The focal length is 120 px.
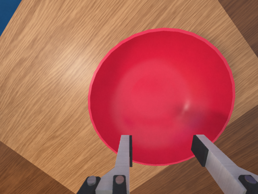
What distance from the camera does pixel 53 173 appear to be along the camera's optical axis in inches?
10.74

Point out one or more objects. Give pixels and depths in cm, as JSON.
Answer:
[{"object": "bowl", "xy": [161, 94], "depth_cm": 20.6}]

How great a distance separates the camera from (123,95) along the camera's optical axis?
0.678 feet

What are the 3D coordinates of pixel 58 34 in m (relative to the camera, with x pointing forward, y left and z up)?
(0.189, 0.111, 0.099)

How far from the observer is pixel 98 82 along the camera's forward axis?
6.38 inches

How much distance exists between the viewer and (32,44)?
7.69 inches

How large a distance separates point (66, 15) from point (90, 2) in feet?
0.13

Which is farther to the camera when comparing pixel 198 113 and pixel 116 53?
pixel 198 113

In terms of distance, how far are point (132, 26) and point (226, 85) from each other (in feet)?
0.50

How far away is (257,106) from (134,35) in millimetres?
249

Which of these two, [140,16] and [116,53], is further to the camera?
[140,16]

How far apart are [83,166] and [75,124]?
0.10 m

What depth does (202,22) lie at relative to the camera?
177mm

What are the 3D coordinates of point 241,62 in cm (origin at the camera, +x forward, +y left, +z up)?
(19.0, -17.9, 5.4)

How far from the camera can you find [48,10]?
0.592 feet

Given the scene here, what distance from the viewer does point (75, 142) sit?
0.25 m

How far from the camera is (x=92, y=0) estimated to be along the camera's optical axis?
0.17m
